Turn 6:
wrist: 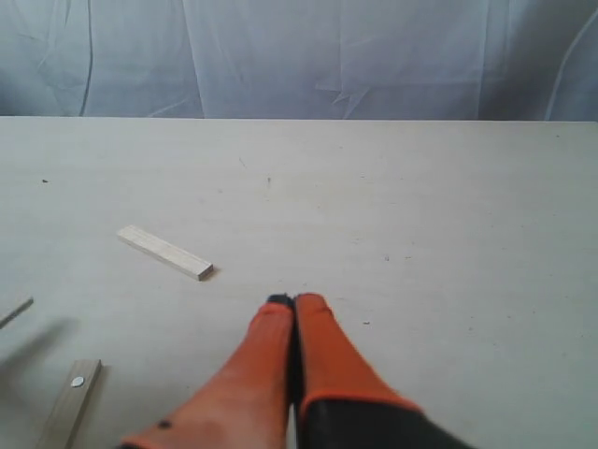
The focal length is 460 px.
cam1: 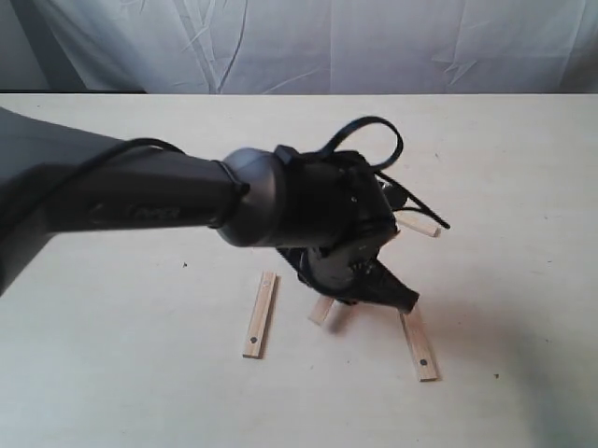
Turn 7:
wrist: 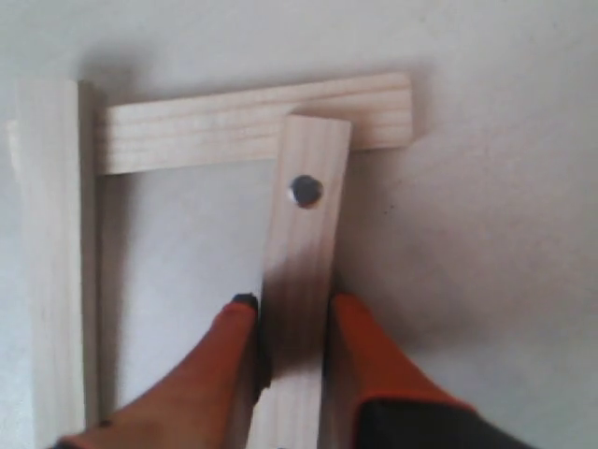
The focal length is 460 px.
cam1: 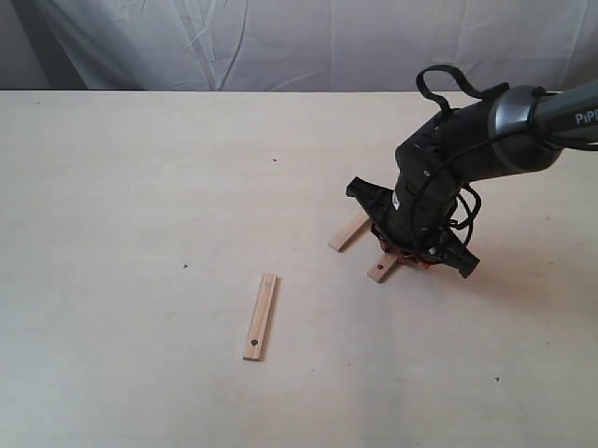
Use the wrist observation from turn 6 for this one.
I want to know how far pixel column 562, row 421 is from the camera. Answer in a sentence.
The z-distance from the camera to pixel column 562, row 421 is 282mm.
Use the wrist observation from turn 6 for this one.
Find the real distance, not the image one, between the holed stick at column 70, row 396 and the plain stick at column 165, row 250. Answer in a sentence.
The real-world distance between the holed stick at column 70, row 396 and the plain stick at column 165, row 250 is approximately 142mm.
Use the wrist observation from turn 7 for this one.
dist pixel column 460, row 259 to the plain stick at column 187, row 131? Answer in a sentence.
The segment joining pixel column 460, row 259 and the plain stick at column 187, row 131 has a length of 76mm.
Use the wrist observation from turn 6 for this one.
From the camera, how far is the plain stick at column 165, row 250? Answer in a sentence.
The plain stick at column 165, row 250 is at a depth of 415mm.
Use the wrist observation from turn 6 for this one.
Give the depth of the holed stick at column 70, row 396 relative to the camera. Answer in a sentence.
By my estimate, the holed stick at column 70, row 396 is 304mm from the camera.
